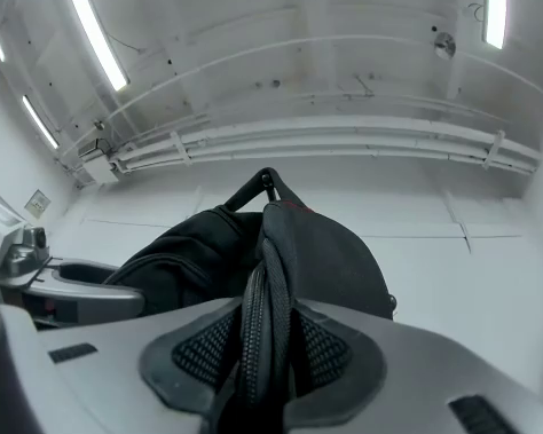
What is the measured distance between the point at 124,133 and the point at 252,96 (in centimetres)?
207.8

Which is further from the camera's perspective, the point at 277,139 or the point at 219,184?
the point at 219,184

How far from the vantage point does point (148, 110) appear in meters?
1.988

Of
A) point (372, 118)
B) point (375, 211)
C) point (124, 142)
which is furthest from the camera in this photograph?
point (124, 142)

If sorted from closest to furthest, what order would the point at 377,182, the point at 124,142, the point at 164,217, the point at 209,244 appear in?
the point at 209,244
the point at 377,182
the point at 164,217
the point at 124,142

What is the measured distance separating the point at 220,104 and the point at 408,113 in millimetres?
2284

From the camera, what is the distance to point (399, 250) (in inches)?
41.26

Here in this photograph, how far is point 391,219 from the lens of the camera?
1.209m

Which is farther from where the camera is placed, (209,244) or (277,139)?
(277,139)

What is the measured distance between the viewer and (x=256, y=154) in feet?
4.686

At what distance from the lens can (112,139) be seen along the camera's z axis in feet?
6.299

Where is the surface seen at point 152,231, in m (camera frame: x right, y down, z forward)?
(-1.230, 0.156, 1.574)

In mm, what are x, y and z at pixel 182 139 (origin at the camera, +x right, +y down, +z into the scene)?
(-818, -726, 1411)

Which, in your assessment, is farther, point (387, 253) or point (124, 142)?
point (124, 142)

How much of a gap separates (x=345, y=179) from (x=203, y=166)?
175.3 cm

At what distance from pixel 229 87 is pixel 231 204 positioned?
7.595ft

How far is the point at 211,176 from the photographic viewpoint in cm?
198.1

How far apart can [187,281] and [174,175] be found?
2.502 m

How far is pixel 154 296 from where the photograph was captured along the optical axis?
13.4 cm

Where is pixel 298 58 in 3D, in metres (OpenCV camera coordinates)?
(0.315, -1.746, 1.509)

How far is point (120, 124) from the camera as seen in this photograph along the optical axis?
1919 millimetres

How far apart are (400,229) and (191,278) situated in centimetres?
144.2

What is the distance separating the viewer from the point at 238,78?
1728mm
